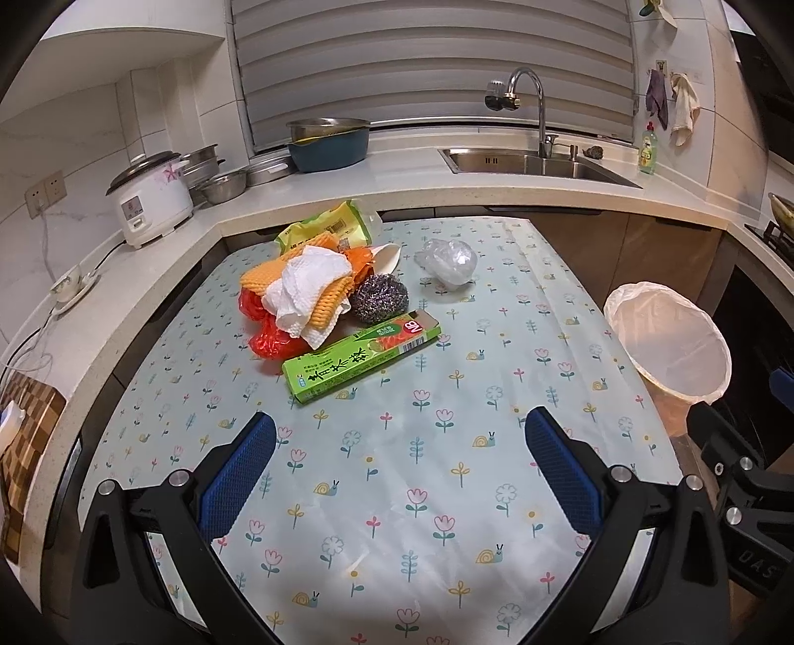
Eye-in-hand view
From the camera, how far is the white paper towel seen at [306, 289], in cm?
Maybe 30.1cm.
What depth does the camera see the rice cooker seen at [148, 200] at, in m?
The rice cooker seen at [148, 200] sits about 0.547m away.
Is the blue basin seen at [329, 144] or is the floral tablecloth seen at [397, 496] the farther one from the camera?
The blue basin is further away.
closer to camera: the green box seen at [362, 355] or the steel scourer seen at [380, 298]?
The closer one is the green box.
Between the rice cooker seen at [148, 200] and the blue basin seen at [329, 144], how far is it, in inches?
Around 21.2in.
